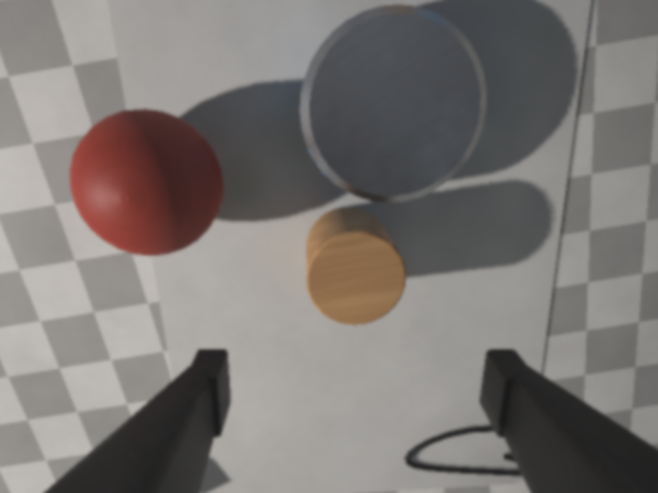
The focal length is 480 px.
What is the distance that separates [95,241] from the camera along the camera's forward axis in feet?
0.869

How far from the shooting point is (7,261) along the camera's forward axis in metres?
0.266

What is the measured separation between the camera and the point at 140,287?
27.4 centimetres

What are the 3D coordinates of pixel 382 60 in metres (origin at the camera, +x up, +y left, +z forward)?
(0.079, -0.023, 0.212)

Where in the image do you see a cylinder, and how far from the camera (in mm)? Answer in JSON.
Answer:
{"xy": [353, 267], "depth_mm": 217}

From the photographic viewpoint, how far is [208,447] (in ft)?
0.396

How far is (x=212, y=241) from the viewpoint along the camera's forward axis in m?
0.267

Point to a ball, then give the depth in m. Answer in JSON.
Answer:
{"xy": [146, 182], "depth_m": 0.192}

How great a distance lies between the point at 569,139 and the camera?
261 mm

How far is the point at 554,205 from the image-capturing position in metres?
0.270

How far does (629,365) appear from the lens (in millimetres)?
305

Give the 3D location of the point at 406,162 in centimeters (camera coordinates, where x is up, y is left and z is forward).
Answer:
(3.8, -3.5, 22.5)

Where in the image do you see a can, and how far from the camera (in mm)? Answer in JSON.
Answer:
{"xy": [392, 103], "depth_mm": 217}
